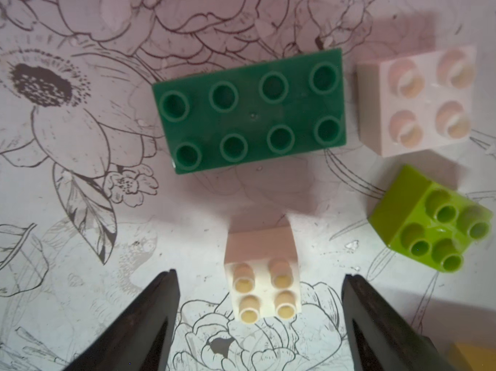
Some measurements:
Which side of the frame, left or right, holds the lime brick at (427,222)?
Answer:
Right.
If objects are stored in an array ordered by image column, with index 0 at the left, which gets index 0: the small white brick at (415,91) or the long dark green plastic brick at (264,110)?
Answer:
The long dark green plastic brick.
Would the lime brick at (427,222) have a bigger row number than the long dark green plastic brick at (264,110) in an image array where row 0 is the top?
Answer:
Yes.
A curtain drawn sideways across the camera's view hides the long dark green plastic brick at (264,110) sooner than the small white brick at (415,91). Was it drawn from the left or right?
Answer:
Left.
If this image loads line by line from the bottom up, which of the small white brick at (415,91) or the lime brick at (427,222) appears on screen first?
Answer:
The lime brick.
